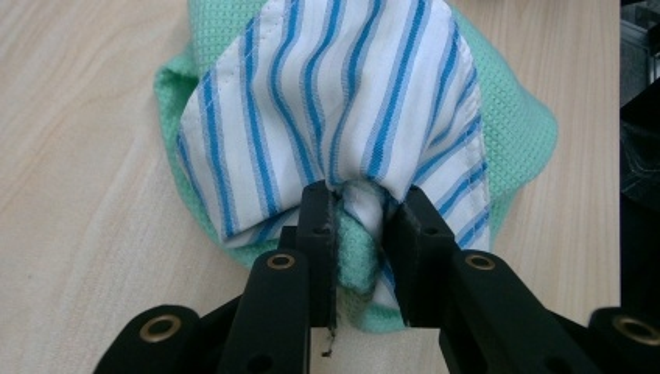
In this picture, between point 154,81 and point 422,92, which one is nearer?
point 422,92

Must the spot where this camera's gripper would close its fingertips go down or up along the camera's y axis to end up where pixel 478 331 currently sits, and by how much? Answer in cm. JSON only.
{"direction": "down", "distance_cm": 1.7}

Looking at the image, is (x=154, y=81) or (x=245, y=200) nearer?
(x=245, y=200)

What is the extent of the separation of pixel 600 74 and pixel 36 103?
0.282 meters

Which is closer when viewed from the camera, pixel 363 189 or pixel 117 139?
pixel 363 189

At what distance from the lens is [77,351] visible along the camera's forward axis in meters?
0.116

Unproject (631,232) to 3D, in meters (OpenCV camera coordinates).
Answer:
(0.245, 0.037, 0.273)

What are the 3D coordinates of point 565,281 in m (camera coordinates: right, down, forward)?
(0.109, 0.044, 0.156)

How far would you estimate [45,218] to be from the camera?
0.410 ft

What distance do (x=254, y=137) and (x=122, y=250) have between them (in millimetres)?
73

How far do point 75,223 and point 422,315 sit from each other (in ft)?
0.420

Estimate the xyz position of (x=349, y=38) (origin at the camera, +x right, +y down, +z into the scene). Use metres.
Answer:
(0.005, -0.041, 0.094)

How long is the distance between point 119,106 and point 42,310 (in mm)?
81

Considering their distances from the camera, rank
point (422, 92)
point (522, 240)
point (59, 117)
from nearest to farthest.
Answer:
point (422, 92) → point (59, 117) → point (522, 240)

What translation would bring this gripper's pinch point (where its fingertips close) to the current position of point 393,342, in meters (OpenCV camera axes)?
(0.016, 0.055, 0.022)

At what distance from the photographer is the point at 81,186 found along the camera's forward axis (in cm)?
13.0

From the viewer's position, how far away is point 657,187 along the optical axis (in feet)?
0.852

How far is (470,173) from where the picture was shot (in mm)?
102

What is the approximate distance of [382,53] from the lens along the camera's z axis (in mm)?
88

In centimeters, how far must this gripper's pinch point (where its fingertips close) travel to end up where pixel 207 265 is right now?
6.4

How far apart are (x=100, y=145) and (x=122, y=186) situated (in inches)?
0.77

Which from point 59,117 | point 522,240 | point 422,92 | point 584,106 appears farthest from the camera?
point 584,106

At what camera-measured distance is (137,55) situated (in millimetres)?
148

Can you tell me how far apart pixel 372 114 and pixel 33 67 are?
147mm

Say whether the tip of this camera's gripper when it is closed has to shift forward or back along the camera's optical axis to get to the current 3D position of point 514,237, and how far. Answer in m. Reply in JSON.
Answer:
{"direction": "forward", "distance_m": 0.043}

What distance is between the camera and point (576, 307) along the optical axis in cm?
15.3

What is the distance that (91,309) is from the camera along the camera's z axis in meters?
0.120
